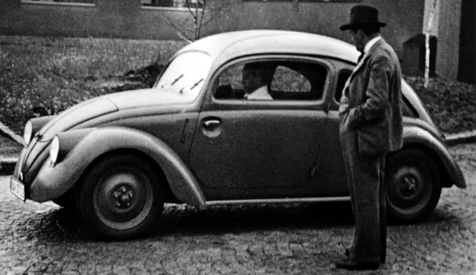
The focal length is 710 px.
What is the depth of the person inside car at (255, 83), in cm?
605.5
